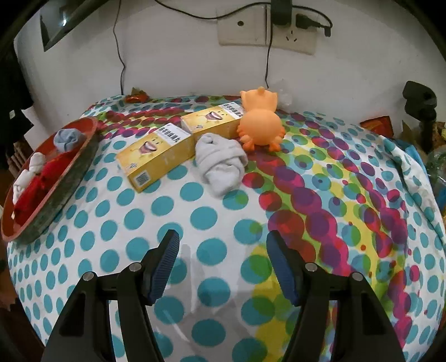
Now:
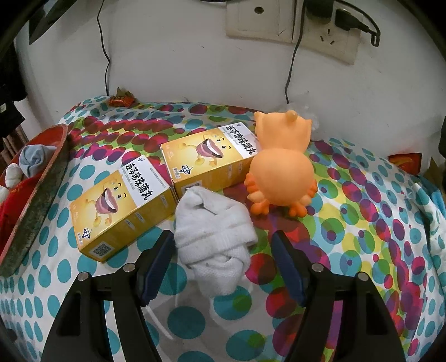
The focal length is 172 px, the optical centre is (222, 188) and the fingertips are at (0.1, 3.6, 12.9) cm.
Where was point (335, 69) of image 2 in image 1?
[300, 59]
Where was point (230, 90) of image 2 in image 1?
[225, 83]
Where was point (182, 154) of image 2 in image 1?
[197, 119]
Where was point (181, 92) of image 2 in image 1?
[187, 88]
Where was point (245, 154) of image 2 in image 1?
[237, 117]
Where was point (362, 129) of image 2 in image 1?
[330, 102]
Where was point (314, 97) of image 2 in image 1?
[288, 82]
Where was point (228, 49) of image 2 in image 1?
[221, 54]
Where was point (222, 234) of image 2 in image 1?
[224, 150]
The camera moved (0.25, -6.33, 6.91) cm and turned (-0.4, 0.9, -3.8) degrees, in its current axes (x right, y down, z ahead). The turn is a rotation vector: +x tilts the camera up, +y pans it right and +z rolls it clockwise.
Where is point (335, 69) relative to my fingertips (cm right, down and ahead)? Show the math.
In image 1: (300, 59)
Lens distortion: too large to triangulate
Depth by eye ≈ 14.3 cm
Right of the camera ≈ 14.5 cm
Down from the camera ≈ -15.4 cm
From the fingertips = (right, down, depth) - fingertips = (14.5, -15.4, 14.3) - (0.1, 3.6, 12.9) = (14.4, -19.0, 1.4) cm
If I closed now, would that point be between the fingertips? no
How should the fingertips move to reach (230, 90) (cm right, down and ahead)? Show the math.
In image 1: (225, 83)
Lens distortion: too large to triangulate
Depth by eye ≈ 22.6 cm
Right of the camera ≈ 1.2 cm
Down from the camera ≈ -14.8 cm
From the fingertips = (right, down, depth) - fingertips = (1.2, -14.8, 22.6) - (0.1, 3.6, 12.9) = (1.1, -18.4, 9.7) cm
If I closed now, would that point be between the fingertips? no
